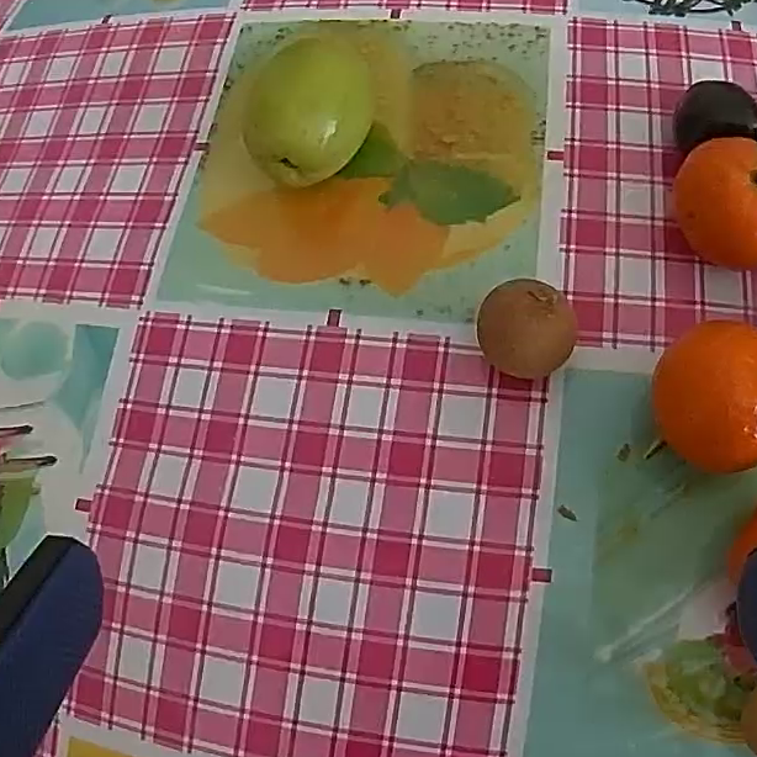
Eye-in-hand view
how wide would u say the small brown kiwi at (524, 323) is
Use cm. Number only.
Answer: 2.5
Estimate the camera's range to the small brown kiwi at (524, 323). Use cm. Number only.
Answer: 18.1
